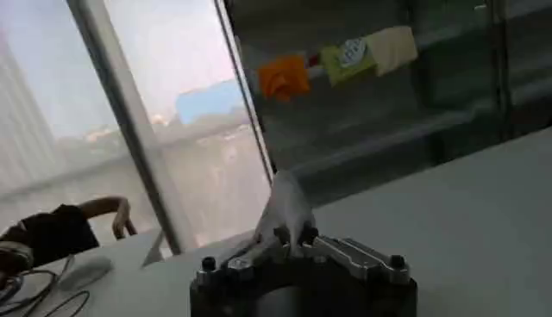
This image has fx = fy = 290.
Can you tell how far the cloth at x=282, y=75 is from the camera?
42.1 inches
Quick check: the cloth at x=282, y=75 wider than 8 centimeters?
yes
